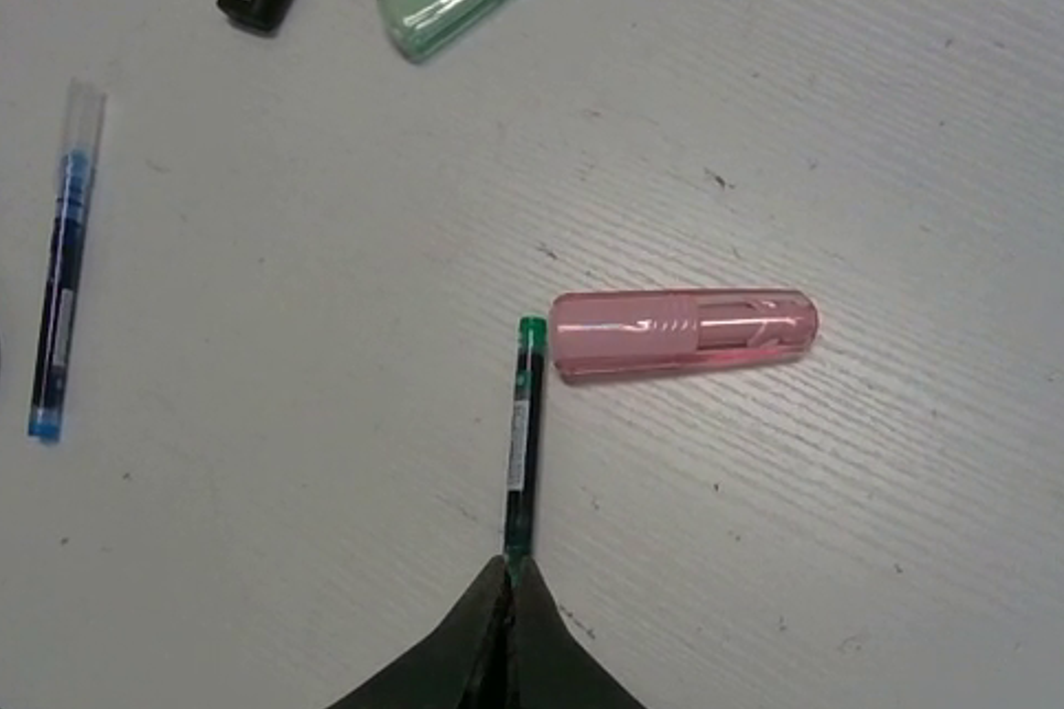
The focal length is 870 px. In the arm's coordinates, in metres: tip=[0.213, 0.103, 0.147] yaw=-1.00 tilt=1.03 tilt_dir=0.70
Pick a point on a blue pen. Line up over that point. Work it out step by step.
Blue pen: at (87, 100)
Going straight down, the gripper lands at: (614, 585)
Gap right in the image ≈ -0.212 m
Gap up in the image ≈ 0.191 m
Image right, in the arm's axes = (cos(yaw), sin(yaw)) = (cos(-1.00), sin(-1.00)) = (0.540, -0.841)
Image up, in the arm's axes = (-sin(yaw), cos(yaw)) = (0.841, 0.540)
Move = gap right × image right + gap up × image up = -0.212 × (0.540, -0.841) + 0.191 × (0.841, 0.540) = (0.046, 0.281) m
Goal = tip + move = (0.213, 0.103) + (0.046, 0.281) = (0.259, 0.384) m
Distance to move = √(0.046² + 0.281²) = 0.285 m
Already lined up (within 0.02 m)? 0.285 ≥ 0.02, so no
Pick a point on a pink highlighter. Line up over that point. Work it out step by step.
Pink highlighter: at (604, 335)
Going straight down, the gripper lands at: (614, 585)
Gap right in the image ≈ -0.001 m
Gap up in the image ≈ 0.079 m
Image right, in the arm's axes = (cos(yaw), sin(yaw)) = (cos(-1.00), sin(-1.00)) = (0.540, -0.841)
Image up, in the arm's axes = (-sin(yaw), cos(yaw)) = (0.841, 0.540)
Move = gap right × image right + gap up × image up = -0.001 × (0.540, -0.841) + 0.079 × (0.841, 0.540) = (0.066, 0.044) m
Goal = tip + move = (0.213, 0.103) + (0.066, 0.044) = (0.279, 0.147) m
Distance to move = √(0.066² + 0.044²) = 0.079 m
Already lined up (within 0.02 m)? 0.079 ≥ 0.02, so no
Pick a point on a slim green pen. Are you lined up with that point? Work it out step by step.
Slim green pen: at (520, 489)
Going straight down, the gripper lands at: (614, 585)
Gap right in the image ≈ -0.030 m
Gap up in the image ≈ 0.031 m
Image right, in the arm's axes = (cos(yaw), sin(yaw)) = (cos(-1.00), sin(-1.00)) = (0.540, -0.841)
Image up, in the arm's axes = (-sin(yaw), cos(yaw)) = (0.841, 0.540)
Move = gap right × image right + gap up × image up = -0.030 × (0.540, -0.841) + 0.031 × (0.841, 0.540) = (0.010, 0.042) m
Goal = tip + move = (0.213, 0.103) + (0.010, 0.042) = (0.223, 0.145) m
Distance to move = √(0.010² + 0.042²) = 0.043 m
Lined up (within 0.02 m)? 0.043 ≥ 0.02, so no
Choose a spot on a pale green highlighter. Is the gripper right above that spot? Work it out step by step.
Pale green highlighter: at (428, 5)
Going straight down, the gripper lands at: (614, 585)
Gap right in the image ≈ -0.065 m
Gap up in the image ≈ 0.204 m
Image right, in the arm's axes = (cos(yaw), sin(yaw)) = (cos(-1.00), sin(-1.00)) = (0.540, -0.841)
Image up, in the arm's axes = (-sin(yaw), cos(yaw)) = (0.841, 0.540)
Move = gap right × image right + gap up × image up = -0.065 × (0.540, -0.841) + 0.204 × (0.841, 0.540) = (0.136, 0.165) m
Goal = tip + move = (0.213, 0.103) + (0.136, 0.165) = (0.349, 0.268) m
Distance to move = √(0.136² + 0.165²) = 0.214 m
Lined up (within 0.02 m)? 0.214 ≥ 0.02, so no
